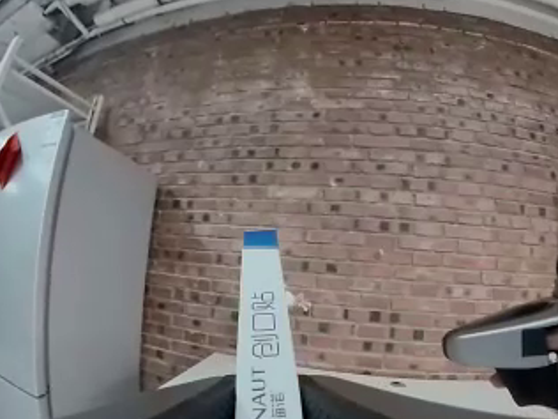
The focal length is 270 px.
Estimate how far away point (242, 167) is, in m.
1.142
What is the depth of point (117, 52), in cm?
142.6
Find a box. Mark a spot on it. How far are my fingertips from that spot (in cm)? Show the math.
Where the fingertips would meet: pixel (285, 371), depth ≈ 11.0 cm
Box: pixel (269, 368), depth ≈ 10.2 cm
Forward = object depth − fingertip depth = 10.2 − 11.0 = -0.8 cm
Right of the fingertips ≈ -0.7 cm
Down from the fingertips ≈ -0.5 cm
Total distance = √(forward² + right² + down²) = √((-0.8)² + (-0.7)² + (-0.5)²) = 1.2 cm
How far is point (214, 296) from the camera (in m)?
1.121
